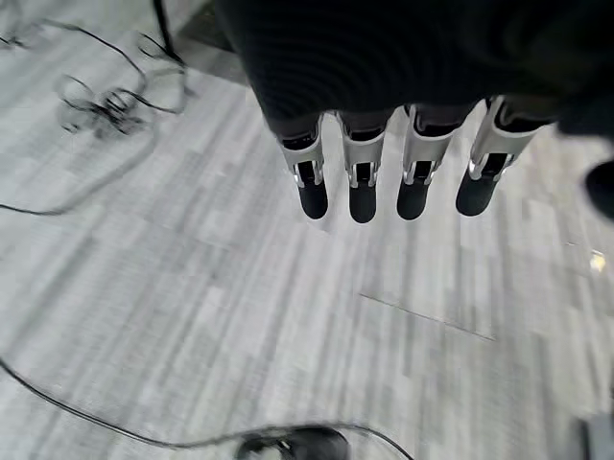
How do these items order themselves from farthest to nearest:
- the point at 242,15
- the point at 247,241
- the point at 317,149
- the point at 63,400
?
the point at 247,241, the point at 63,400, the point at 317,149, the point at 242,15

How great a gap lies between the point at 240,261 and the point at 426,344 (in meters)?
0.458

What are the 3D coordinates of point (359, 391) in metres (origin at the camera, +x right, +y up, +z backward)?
(0.089, -0.288, -0.602)

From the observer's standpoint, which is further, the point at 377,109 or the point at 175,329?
the point at 175,329

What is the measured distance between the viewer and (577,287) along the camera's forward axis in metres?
0.814

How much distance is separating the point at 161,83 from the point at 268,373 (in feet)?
3.064

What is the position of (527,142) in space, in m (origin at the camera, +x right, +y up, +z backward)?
(0.065, 0.032, -0.092)

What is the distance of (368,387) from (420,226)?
0.446 m

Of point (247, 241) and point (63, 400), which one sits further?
point (247, 241)

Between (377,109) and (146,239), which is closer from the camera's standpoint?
(377,109)

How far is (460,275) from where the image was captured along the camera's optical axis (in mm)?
771

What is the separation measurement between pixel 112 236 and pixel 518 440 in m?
0.962

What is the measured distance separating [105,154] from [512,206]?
1.174 meters

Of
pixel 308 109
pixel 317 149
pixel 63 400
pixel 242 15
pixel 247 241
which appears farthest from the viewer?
pixel 247 241

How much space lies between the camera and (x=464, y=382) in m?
0.641

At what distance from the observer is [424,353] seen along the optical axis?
660 millimetres

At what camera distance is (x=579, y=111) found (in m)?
0.055

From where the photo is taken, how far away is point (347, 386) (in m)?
0.602

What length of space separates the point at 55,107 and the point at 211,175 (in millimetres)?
510

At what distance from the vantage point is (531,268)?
31.95 inches

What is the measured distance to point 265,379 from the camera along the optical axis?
1.937ft

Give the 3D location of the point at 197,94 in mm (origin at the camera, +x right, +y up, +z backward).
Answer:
(-371, 486, -952)

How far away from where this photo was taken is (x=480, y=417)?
2.006 ft
